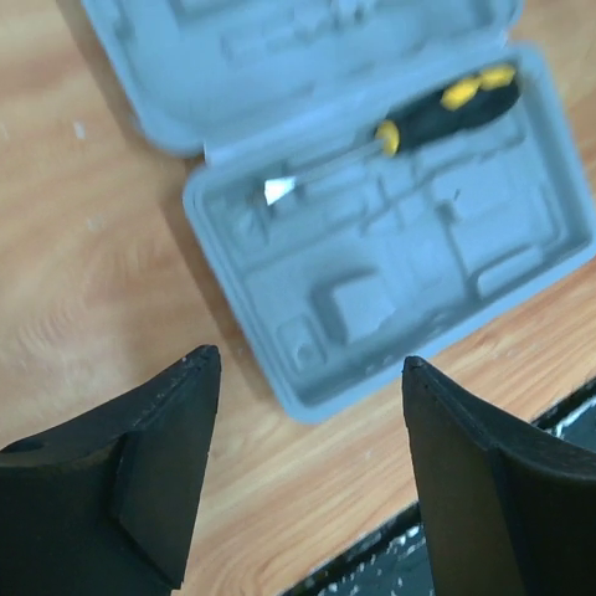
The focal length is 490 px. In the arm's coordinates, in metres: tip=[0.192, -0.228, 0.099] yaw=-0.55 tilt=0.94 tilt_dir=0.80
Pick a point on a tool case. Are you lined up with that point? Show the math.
Tool case: at (376, 266)
Going straight down, the gripper lands at: (267, 349)
Error right in the image ≈ 0.056 m
Error up in the image ≈ 0.040 m
Image right, in the arm's axes = (cos(yaw), sin(yaw)) = (cos(-0.55), sin(-0.55)) = (0.853, -0.523)
Image up, in the arm's axes = (-sin(yaw), cos(yaw)) = (0.523, 0.853)
Move = error right · image right + error up · image up = 0.056 · (0.853, -0.523) + 0.040 · (0.523, 0.853) = (0.069, 0.005) m
Goal = tip + move = (0.192, -0.228) + (0.069, 0.005) = (0.261, -0.223) m
Distance to move = √(0.069² + 0.005²) = 0.069 m
Lined up (within 0.02 m)? 0.069 ≥ 0.02, so no
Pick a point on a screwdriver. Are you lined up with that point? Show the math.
Screwdriver: at (476, 99)
Going straight down, the gripper lands at: (267, 349)
Error right in the image ≈ 0.096 m
Error up in the image ≈ 0.121 m
Image right, in the arm's axes = (cos(yaw), sin(yaw)) = (cos(-0.55), sin(-0.55)) = (0.853, -0.523)
Image up, in the arm's axes = (-sin(yaw), cos(yaw)) = (0.523, 0.853)
Move = error right · image right + error up · image up = 0.096 · (0.853, -0.523) + 0.121 · (0.523, 0.853) = (0.145, 0.053) m
Goal = tip + move = (0.192, -0.228) + (0.145, 0.053) = (0.337, -0.175) m
Distance to move = √(0.145² + 0.053²) = 0.154 m
Lined up (within 0.02 m)? 0.154 ≥ 0.02, so no
